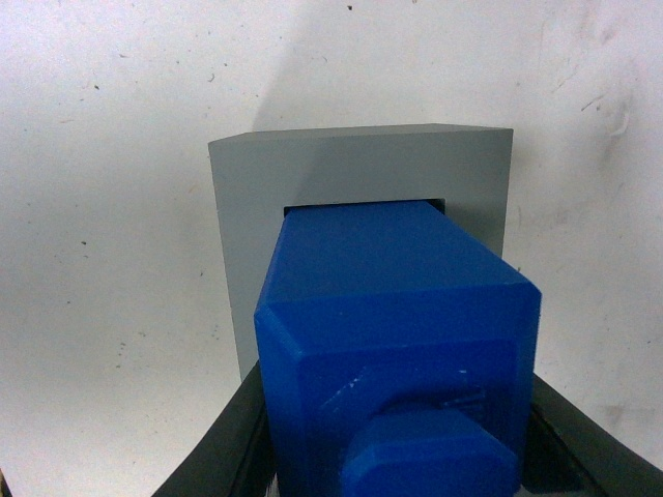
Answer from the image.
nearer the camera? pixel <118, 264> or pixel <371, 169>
pixel <371, 169>
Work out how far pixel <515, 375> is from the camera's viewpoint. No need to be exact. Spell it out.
seven centimetres
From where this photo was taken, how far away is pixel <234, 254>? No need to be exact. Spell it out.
thirteen centimetres
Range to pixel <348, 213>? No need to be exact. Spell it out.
eleven centimetres
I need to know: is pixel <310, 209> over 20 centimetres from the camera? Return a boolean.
false
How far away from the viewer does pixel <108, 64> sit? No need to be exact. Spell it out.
eighteen centimetres
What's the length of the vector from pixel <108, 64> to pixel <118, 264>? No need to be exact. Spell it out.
nine centimetres
